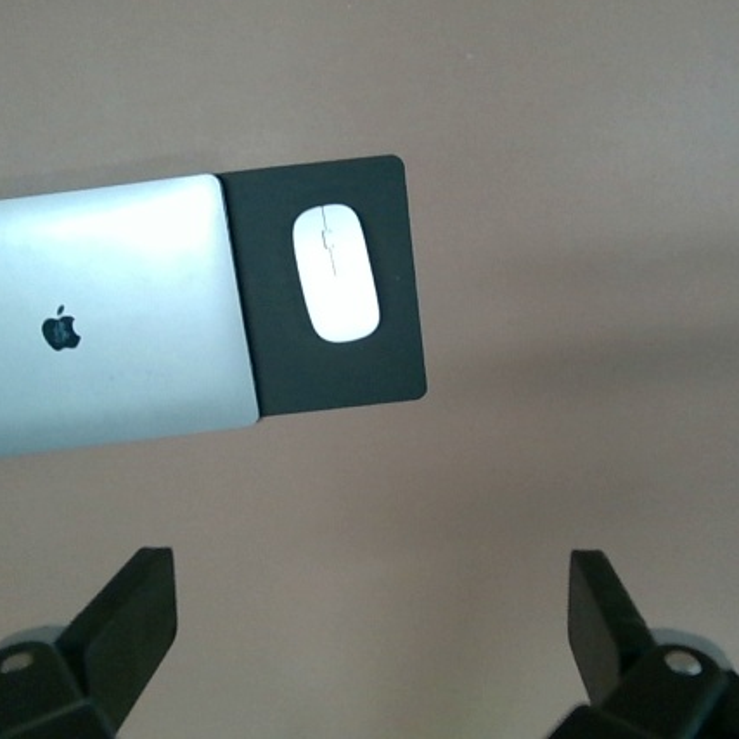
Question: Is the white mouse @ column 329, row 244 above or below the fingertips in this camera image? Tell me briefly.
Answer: In the camera image, the white mouse @ column 329, row 244 is above the fingertips.

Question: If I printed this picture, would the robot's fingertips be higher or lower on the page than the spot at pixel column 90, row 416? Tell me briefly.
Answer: The robot's fingertips are lower in the picture.

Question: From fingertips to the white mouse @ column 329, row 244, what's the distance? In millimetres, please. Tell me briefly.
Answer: From the end effector fingertips to the white mouse @ column 329, row 244 it is 408 millimetres.

